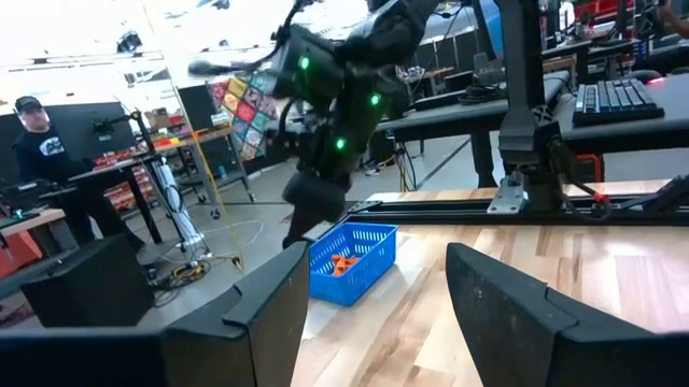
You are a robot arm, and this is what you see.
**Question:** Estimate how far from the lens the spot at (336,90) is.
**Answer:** 0.349 metres

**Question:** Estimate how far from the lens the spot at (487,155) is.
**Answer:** 2.648 metres

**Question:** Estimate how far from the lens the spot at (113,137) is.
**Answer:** 3.009 metres

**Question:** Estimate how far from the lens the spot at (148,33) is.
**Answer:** 4.262 metres

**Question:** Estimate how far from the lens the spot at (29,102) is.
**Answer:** 2.453 metres

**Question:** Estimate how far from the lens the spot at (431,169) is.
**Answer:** 3.659 metres

